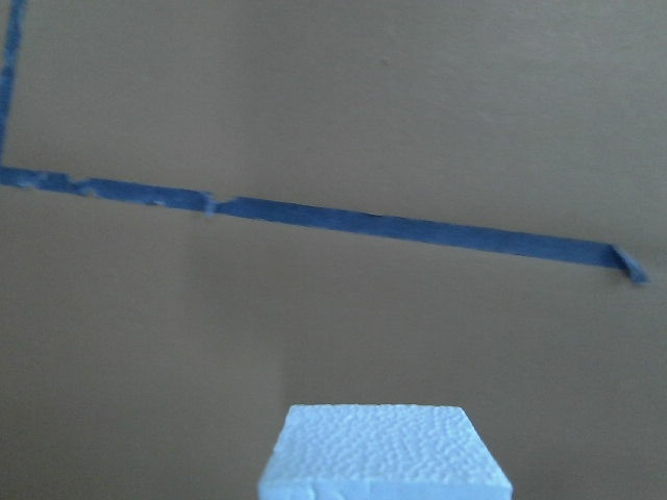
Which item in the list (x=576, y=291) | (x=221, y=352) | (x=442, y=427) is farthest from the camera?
(x=221, y=352)

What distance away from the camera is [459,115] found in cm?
21.3

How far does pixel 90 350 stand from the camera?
237 mm

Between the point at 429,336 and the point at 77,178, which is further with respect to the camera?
the point at 77,178

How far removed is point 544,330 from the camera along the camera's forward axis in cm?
20.1

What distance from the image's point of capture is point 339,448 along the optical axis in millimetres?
88

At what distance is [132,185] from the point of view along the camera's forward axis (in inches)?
9.43

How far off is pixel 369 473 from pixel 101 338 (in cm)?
19.8

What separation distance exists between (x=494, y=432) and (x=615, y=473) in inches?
1.91

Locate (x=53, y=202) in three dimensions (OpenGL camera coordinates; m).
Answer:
(-0.144, 0.024, -0.247)

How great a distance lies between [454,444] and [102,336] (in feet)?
0.655

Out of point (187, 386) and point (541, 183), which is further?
point (187, 386)

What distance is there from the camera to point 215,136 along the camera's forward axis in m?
0.233

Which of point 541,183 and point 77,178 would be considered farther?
point 77,178

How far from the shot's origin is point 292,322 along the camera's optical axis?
22.0 cm

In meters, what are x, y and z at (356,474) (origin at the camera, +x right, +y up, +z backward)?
(0.004, -0.037, -0.080)

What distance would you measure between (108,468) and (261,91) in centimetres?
19.5

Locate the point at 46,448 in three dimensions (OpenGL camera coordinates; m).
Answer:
(-0.143, -0.099, -0.237)

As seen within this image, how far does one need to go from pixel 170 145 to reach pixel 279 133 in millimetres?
56

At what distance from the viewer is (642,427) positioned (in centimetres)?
19.1

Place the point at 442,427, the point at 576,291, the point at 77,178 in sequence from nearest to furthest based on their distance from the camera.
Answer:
1. the point at 442,427
2. the point at 576,291
3. the point at 77,178

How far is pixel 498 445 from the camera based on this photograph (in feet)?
0.656

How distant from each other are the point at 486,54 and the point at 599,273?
0.348 feet
